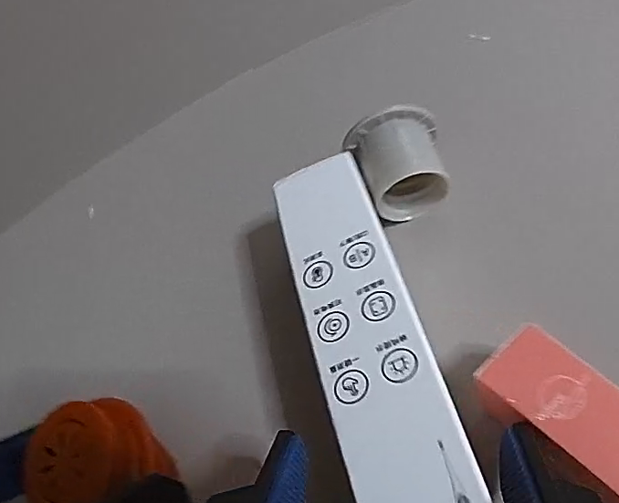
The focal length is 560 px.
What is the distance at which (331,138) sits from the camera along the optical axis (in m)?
0.22

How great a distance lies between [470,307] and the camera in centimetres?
14.9

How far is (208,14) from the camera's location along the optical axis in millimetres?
250

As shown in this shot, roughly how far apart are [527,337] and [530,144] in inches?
3.35

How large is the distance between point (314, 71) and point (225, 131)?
5.0 cm

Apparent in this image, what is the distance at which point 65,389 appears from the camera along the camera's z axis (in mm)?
198

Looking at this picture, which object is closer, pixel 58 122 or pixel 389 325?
pixel 389 325

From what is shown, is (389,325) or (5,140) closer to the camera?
(389,325)

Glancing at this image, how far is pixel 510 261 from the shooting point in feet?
0.50

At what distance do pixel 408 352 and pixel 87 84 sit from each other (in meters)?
0.22

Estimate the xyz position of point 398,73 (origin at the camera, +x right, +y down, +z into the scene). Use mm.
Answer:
(36, -76, 228)

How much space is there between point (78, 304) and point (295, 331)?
0.360ft

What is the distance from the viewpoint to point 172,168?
0.25 meters

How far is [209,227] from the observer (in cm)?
21.5

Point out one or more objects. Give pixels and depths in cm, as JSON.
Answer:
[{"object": "pink box", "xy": [610, 437], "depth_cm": 9.7}, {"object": "short grey tube", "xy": [406, 164], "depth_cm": 16.0}, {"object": "cap", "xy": [96, 453], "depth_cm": 12.8}, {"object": "long white carton", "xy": [374, 382], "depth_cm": 11.7}]

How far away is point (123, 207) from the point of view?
25.0 centimetres

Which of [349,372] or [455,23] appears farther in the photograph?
[455,23]

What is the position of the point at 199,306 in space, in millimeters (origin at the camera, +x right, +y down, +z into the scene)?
(-39, 18, 192)
